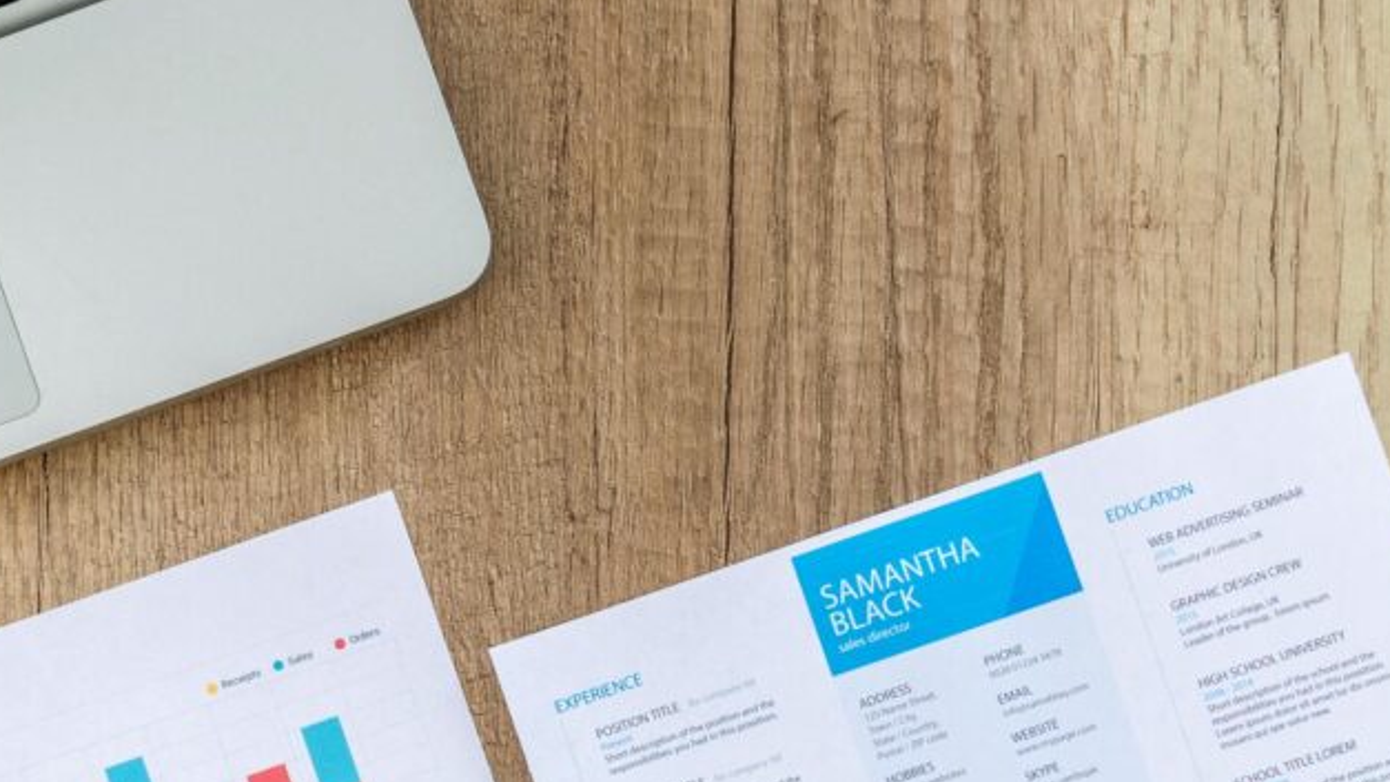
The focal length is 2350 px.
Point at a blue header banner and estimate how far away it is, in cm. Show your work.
Location: (936, 574)
Opposite edges: (814, 616), (1060, 530)
Size in pixels = sqrt((1060 - 814)^2 + (616 - 530)^2) = 261 px
True size: about 6.1 cm
Depth = focal length * true size / size in pixels = 2350 * 6.1 / 261 = 54.9 cm
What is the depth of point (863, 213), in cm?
54.6
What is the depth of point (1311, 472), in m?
0.545
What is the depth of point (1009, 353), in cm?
54.6
